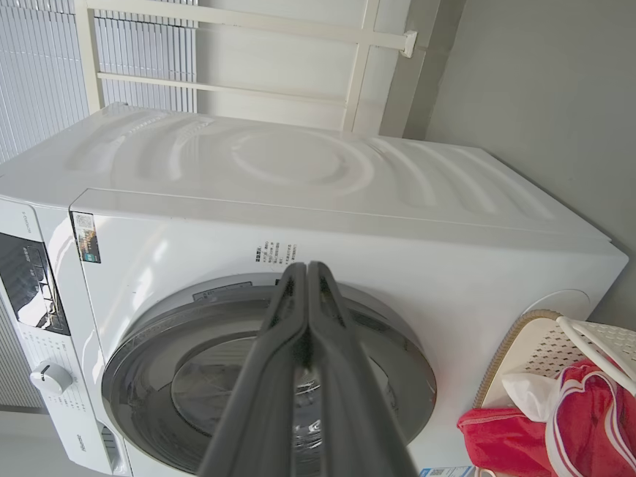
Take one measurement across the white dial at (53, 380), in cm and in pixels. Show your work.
True size: about 5.3 cm
Endpoints: (37, 365), (63, 390)
Size in pixels = sqrt((63 - 37)^2 + (390 - 365)^2) = 36 px
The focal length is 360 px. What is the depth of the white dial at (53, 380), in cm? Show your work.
Depth = focal length * true size / size in pixels = 360 * 5.3 / 36 = 53.0 cm
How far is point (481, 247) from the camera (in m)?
0.434
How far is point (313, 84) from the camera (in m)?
1.296
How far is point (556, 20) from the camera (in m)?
0.639
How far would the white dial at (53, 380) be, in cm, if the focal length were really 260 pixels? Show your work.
Depth = focal length * true size / size in pixels = 260 * 5.3 / 36 = 38.3 cm
